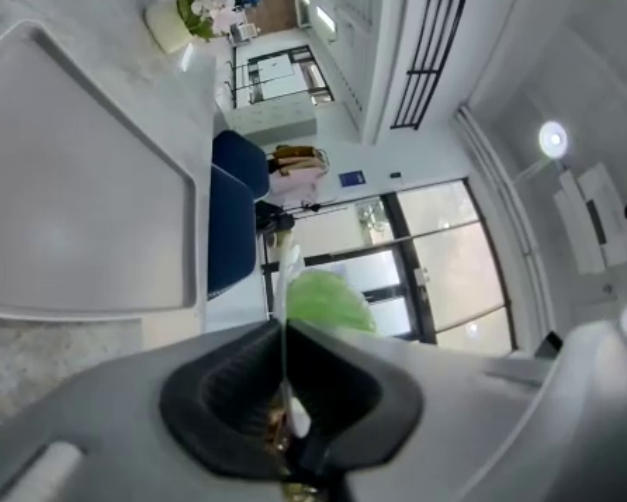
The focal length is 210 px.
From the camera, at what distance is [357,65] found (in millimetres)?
2998

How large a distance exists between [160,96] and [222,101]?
4.437 meters

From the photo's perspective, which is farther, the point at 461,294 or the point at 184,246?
the point at 461,294

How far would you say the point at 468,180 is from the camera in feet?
13.289

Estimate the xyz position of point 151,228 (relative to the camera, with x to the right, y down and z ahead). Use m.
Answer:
(-0.236, -0.027, 0.255)

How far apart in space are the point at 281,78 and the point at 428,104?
325.8cm

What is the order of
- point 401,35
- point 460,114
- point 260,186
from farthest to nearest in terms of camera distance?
point 460,114 > point 401,35 > point 260,186

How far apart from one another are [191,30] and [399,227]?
4163mm

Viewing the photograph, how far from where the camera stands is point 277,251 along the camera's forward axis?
12.834ft

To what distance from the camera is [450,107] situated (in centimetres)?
353.4

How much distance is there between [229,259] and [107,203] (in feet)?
1.089

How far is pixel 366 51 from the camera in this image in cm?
247.0

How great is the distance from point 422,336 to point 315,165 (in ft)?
11.607

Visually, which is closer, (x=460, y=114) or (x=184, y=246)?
(x=184, y=246)

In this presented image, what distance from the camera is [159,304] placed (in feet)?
0.838

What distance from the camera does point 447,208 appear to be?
157.86 inches

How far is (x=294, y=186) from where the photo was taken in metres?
3.612

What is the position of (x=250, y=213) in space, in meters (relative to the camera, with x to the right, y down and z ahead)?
(-0.179, -0.108, 0.586)

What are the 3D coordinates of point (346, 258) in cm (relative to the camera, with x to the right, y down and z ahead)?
(60.4, 13.2, 394.6)

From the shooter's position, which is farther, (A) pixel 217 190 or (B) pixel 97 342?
(A) pixel 217 190

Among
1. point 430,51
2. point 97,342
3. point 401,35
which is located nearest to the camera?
point 97,342

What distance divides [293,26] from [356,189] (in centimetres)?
529.8

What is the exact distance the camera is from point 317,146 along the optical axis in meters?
3.940
